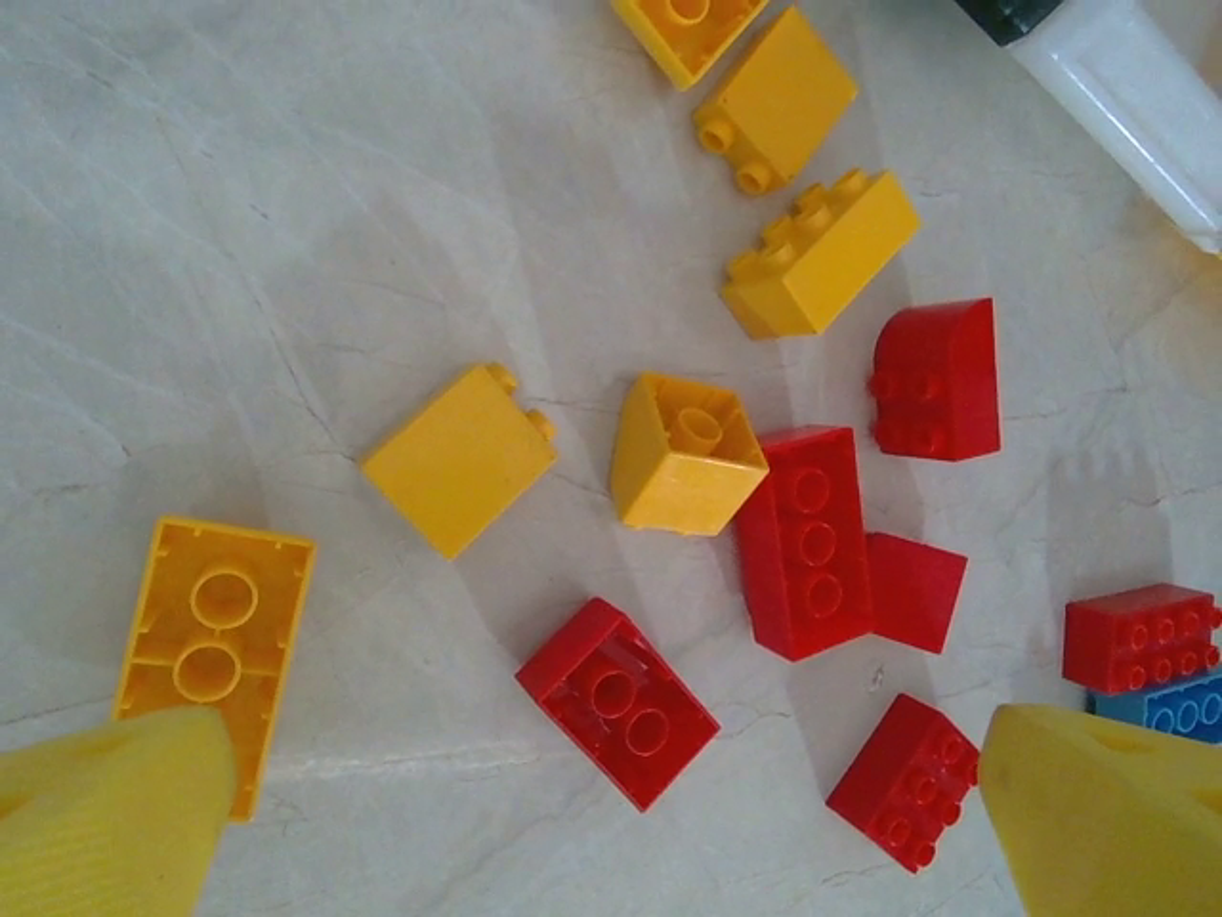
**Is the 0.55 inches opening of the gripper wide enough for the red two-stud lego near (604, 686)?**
No.

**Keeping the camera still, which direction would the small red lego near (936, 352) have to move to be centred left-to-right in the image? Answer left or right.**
Left.

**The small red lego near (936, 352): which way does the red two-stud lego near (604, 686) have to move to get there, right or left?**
Right.

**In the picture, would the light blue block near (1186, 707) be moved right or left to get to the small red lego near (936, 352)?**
Left.

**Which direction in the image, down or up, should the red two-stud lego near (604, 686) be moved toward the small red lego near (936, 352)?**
Up.

